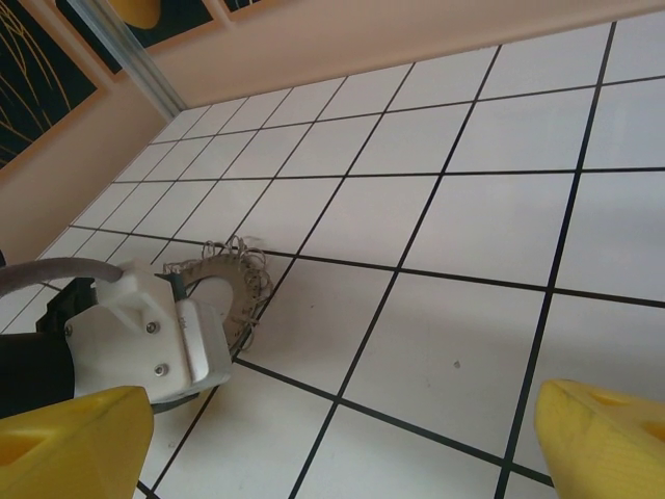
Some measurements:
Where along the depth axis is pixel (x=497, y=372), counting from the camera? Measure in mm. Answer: It's about 219 mm away.
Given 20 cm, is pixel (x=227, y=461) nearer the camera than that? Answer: No
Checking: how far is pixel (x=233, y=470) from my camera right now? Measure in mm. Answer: About 252 mm from the camera.
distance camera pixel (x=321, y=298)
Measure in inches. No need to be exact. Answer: The camera is 12 in from pixel (x=321, y=298).
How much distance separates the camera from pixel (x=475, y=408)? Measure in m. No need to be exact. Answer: That's 0.21 m.
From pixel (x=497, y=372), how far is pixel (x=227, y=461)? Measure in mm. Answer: My estimate is 173 mm.
